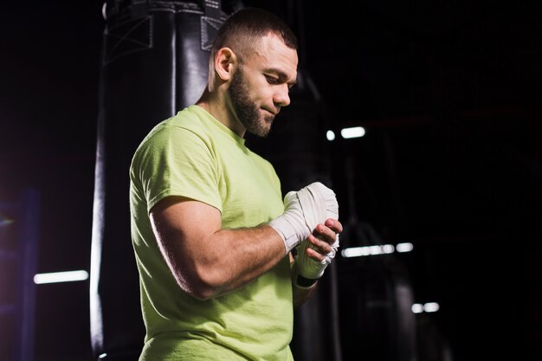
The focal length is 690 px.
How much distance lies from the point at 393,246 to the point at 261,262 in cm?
882

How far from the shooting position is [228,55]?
1.62m

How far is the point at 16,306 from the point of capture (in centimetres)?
359

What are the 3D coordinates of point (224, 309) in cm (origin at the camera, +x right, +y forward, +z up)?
(-9, 138, -26)

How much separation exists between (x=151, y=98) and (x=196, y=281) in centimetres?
95

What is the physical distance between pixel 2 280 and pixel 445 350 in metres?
12.2

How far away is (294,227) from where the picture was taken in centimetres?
142

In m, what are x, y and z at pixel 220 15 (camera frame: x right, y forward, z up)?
(-0.17, 2.31, 0.55)

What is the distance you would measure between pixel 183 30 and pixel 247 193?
91 cm

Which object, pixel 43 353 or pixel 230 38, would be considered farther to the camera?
pixel 43 353

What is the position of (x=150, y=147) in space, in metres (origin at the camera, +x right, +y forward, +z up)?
(-0.25, 1.41, 0.07)

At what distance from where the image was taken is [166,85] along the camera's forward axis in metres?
2.11

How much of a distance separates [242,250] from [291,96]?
2.02 metres

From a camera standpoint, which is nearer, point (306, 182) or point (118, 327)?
point (118, 327)

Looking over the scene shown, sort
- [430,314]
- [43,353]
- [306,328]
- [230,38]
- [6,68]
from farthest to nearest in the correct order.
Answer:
1. [430,314]
2. [43,353]
3. [6,68]
4. [306,328]
5. [230,38]

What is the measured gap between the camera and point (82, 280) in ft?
33.6

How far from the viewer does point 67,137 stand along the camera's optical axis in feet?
22.8

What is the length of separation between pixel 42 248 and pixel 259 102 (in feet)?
27.8

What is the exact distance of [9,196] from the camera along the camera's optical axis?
779 centimetres

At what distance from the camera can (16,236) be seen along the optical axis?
385 cm

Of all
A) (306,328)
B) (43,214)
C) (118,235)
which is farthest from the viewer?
(43,214)

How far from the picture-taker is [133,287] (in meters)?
1.93
